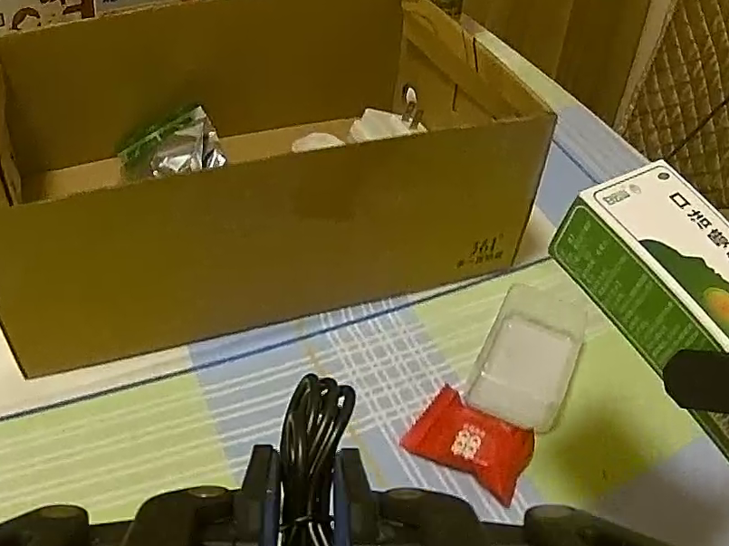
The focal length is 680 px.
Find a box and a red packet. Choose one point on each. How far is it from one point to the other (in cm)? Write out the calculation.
Box: at (91, 264), depth: about 33.5 cm
Red packet: at (459, 436), depth: about 35.2 cm
Difference in the image plane: about 21.3 cm
Depth difference = 35.2 - 33.5 = 1.7 cm
Total distance = sqrt(difference in the image plane^2 + depth difference^2) = sqrt(21.3^2 + 1.7^2) = 21.4 cm
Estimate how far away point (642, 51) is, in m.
1.03
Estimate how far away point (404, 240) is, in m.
0.41
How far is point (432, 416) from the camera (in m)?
0.37
